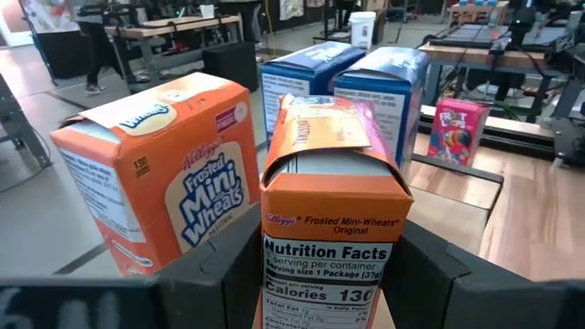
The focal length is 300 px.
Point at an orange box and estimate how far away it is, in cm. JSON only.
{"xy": [157, 149], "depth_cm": 10.5}
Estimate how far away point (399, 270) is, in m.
0.080
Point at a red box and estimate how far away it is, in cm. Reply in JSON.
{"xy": [460, 114], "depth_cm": 50.6}
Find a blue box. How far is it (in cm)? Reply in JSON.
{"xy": [382, 80], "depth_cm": 14.8}
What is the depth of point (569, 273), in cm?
35.7
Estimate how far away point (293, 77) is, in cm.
17.7
